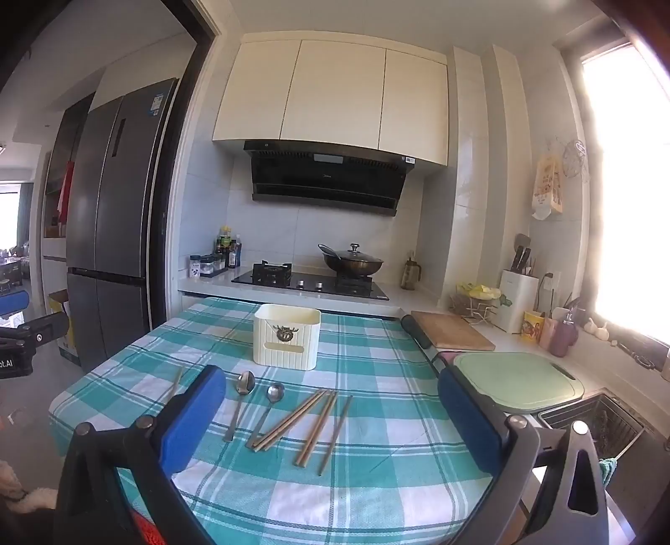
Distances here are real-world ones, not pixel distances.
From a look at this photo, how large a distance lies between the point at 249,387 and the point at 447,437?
1.355ft

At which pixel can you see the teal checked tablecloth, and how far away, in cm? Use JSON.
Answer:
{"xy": [377, 377], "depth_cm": 62.3}

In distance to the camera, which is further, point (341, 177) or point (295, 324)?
point (341, 177)

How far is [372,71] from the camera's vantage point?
1025 mm

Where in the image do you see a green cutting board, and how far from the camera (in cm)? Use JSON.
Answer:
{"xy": [519, 382], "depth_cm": 46.2}

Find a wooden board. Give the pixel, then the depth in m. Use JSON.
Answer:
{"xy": [454, 330], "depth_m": 0.787}

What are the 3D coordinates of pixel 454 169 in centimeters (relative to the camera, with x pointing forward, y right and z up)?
(107.2, 62.0, 60.3)

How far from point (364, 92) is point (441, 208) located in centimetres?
76.0

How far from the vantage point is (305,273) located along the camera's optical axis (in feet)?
5.18

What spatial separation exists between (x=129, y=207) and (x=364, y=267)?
123.5 centimetres

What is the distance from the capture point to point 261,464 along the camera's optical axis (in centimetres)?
31.2

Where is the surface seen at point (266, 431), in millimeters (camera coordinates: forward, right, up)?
(388, -112, -245)

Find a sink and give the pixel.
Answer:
(603, 424)

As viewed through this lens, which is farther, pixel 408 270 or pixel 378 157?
pixel 408 270

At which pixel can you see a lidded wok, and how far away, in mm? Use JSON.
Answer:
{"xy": [351, 261], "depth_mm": 1230}

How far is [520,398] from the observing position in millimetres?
397

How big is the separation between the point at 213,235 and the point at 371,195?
967 mm

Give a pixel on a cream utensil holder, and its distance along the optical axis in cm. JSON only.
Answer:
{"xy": [287, 337], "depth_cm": 59.5}

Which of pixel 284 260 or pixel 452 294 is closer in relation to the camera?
pixel 452 294

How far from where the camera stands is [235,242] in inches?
59.21

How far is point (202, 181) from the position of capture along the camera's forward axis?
1137mm

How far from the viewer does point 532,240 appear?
88.7 cm

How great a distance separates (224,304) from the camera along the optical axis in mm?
1006
